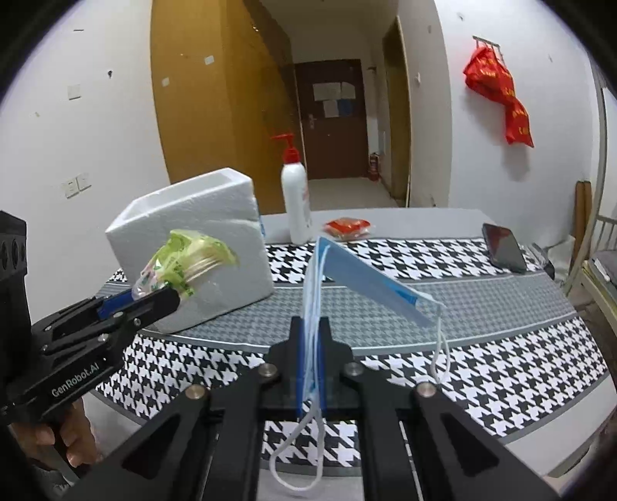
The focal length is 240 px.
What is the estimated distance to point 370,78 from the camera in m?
2.743

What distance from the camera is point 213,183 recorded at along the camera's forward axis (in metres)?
0.363

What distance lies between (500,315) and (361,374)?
0.283m

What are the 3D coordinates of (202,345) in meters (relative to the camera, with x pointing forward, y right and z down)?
(0.257, -0.131, 0.102)

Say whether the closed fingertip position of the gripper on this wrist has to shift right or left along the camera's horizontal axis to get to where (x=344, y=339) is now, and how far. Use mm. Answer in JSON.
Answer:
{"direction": "right", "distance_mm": 38}

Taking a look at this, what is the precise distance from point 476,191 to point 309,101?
10.099 ft

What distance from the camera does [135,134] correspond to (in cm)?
102.8

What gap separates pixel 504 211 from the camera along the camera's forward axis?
3.740 ft

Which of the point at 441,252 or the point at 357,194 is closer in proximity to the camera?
the point at 441,252

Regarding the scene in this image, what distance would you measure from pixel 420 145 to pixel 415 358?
1826 mm

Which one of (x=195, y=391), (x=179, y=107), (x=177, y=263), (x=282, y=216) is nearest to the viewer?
(x=195, y=391)

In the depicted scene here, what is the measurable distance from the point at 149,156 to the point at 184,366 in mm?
1574

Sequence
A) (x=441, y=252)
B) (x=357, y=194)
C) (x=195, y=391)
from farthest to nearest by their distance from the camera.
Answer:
(x=357, y=194) → (x=441, y=252) → (x=195, y=391)

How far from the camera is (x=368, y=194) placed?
298.1 centimetres

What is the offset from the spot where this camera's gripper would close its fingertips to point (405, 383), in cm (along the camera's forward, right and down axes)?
(6.2, 9.2, 7.9)

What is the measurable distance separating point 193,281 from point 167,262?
24mm

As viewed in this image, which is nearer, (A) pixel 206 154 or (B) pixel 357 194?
(A) pixel 206 154

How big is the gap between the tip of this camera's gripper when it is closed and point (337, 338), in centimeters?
13.6

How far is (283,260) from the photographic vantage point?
401 millimetres

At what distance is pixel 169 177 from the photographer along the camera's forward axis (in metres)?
1.433

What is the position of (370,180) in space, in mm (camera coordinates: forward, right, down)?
(3557, 994, -1328)

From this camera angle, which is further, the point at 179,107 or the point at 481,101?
the point at 179,107

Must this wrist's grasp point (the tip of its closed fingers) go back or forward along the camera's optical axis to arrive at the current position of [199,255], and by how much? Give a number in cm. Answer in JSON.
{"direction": "forward", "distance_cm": 2.2}

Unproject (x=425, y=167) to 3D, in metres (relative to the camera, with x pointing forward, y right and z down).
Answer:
(1.524, 0.874, -0.714)

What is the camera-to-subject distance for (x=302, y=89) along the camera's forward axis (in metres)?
3.006

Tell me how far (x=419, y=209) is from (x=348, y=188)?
9.502 feet

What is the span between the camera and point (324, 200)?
2.917 metres
